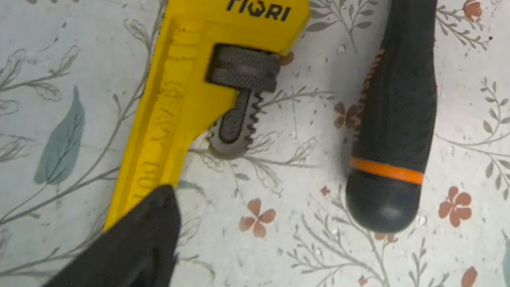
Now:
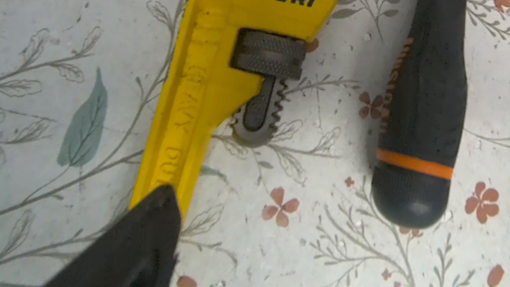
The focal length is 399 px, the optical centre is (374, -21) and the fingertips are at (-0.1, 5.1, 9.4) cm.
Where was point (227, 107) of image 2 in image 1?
[203, 121]
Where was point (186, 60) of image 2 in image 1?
[163, 76]
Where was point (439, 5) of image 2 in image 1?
[409, 15]
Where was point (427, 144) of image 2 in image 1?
[397, 151]
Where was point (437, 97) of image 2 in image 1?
[407, 104]
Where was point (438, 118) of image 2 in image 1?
[407, 125]
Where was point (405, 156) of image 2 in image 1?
[376, 163]
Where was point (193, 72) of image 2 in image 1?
[169, 88]
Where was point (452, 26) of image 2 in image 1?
[421, 36]
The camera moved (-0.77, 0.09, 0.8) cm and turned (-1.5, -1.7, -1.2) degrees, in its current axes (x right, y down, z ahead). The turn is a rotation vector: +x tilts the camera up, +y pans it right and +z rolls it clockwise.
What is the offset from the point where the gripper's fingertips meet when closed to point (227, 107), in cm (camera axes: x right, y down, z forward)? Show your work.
In image 1: (203, 121)
Lens distortion: small
Without the rotation = (203, 121) rotated by (1.5, 1.7, 1.2) degrees = (216, 104)
Disparity in x = 216 − 227 = -11 px
Pixels from centre = 216 − 374 = -158 px
Depth = (focal length × move right − pixels from centre × move ahead) ÷ disparity = (399 × (-0.77) − (-158) × 0.8) ÷ (-11) = (-307.23 − (-126.4)) ÷ (-11) = -180.83 ÷ (-11) = 16.4 cm
Right of the camera ≈ -6.1 cm
Down from the camera ≈ 5.0 cm
Offset = (right, down, depth) − fingertips = (-6.1, 5.0, 16.4) − (-0.1, 5.1, 9.4) = (-6.0, -0.1, 7.0) cm
Between the fingers? no
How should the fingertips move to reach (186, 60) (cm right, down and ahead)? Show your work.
In image 1: (163, 76)
Lens distortion: small
Without the rotation = (163, 76) rotated by (1.5, 1.7, 1.2) degrees = (177, 59)
Disparity in x = 177 − 186 = -9 px, too small to triangulate
Depth ≈ 15.7 cm
Right of the camera ≈ -7.4 cm
Down from the camera ≈ 3.0 cm
Offset = (right, down, depth) − fingertips = (-7.4, 3.0, 15.7) − (-0.1, 5.1, 9.4) = (-7.3, -2.1, 6.3) cm
Between the fingers? no
